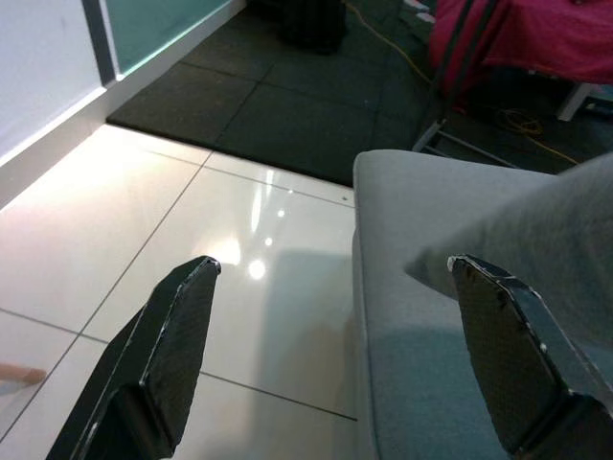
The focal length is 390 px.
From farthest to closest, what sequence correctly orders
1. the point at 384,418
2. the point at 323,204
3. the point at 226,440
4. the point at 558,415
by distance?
the point at 323,204 > the point at 226,440 > the point at 384,418 > the point at 558,415

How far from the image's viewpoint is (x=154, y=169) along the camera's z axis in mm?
1134

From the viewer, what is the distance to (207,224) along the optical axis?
1.022 m

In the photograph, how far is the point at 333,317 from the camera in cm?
89.9

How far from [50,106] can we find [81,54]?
172 millimetres

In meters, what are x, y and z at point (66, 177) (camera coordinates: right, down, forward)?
(-0.652, -0.133, 1.060)

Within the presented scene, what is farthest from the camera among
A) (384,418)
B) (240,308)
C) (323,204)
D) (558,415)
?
(323,204)

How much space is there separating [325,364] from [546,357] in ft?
2.640

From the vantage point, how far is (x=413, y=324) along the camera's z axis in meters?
0.455

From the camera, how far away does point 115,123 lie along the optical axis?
4.065ft

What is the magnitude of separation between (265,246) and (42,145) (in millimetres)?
634

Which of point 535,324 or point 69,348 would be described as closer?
point 535,324

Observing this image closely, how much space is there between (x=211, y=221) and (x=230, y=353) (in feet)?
1.186

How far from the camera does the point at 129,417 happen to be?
0.221 ft

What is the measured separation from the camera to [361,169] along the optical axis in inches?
27.60

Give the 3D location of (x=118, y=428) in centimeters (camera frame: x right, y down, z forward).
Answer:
(-3.2, 3.3, 6.5)

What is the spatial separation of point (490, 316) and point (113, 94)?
1392 mm

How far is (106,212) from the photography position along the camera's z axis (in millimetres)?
1000

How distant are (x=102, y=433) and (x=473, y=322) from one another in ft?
0.268

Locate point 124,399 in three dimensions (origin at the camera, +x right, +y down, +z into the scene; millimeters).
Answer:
(-31, 29, 66)

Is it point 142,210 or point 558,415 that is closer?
point 558,415

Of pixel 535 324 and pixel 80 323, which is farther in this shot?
pixel 80 323

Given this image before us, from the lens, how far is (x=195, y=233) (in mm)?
999
